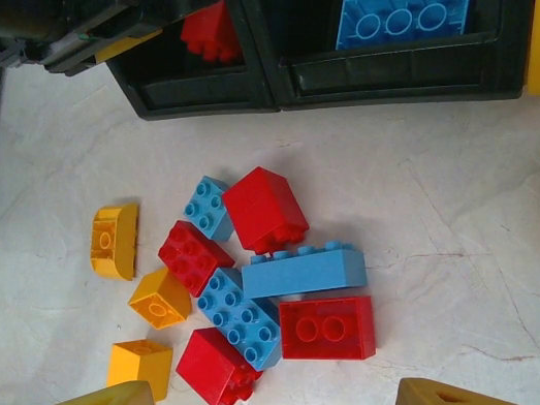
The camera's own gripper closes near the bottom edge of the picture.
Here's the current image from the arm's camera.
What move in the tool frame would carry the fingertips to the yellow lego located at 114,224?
Using the gripper's own axes, the move from the fingertips to the yellow lego located at 114,224 is 12.4 centimeters left, 5.2 centimeters down and 22.8 centimeters forward.
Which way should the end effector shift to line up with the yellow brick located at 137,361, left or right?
Left!
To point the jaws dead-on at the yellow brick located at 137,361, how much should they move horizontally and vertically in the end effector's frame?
The gripper should go 9.2 centimeters left and 12.1 centimeters down.
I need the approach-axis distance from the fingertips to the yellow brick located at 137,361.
14.9 centimeters from the fingertips.
